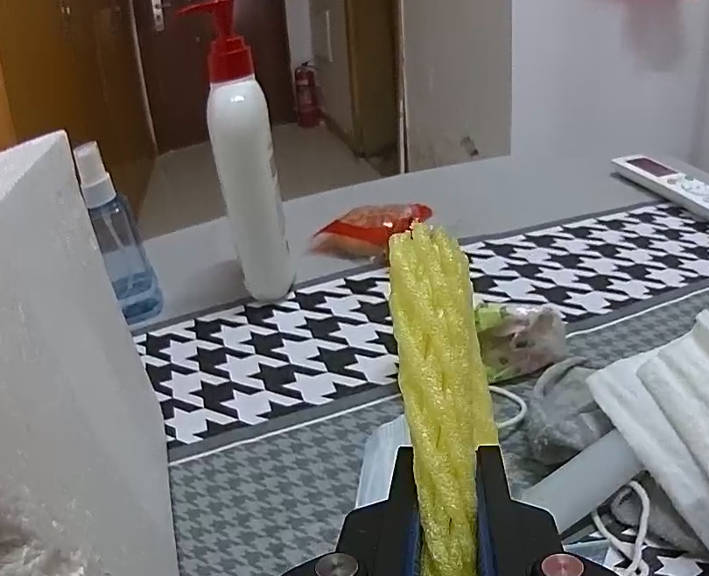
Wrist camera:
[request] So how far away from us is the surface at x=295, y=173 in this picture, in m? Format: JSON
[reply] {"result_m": 2.82}
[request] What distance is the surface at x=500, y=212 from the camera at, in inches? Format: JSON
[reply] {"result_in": 17}
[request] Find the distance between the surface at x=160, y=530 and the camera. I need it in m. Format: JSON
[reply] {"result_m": 0.19}
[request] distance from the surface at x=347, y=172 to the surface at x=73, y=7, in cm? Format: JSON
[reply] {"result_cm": 160}
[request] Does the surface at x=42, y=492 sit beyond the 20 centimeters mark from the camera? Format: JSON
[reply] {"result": false}
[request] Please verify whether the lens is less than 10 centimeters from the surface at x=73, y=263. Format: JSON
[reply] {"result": false}
